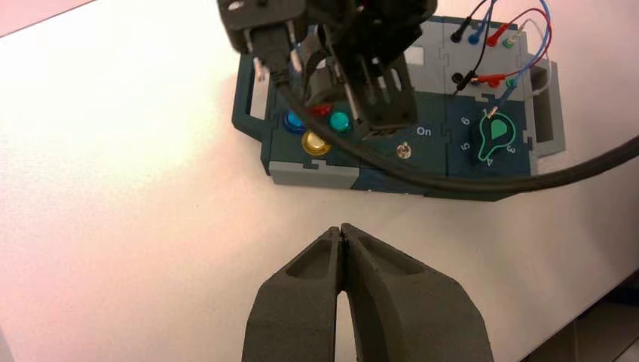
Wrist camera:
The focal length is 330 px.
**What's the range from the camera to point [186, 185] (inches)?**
16.9 in

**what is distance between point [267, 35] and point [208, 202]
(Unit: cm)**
29.8 cm

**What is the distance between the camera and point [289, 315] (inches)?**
2.8 in

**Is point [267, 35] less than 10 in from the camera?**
yep

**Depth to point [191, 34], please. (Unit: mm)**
479 mm

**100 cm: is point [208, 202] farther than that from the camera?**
nope

